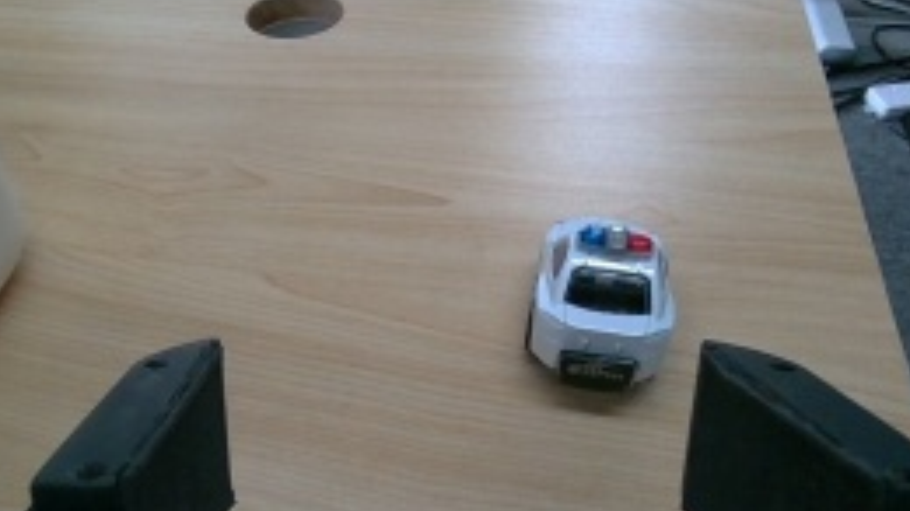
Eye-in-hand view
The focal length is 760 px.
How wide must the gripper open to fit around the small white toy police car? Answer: 3.9 centimeters
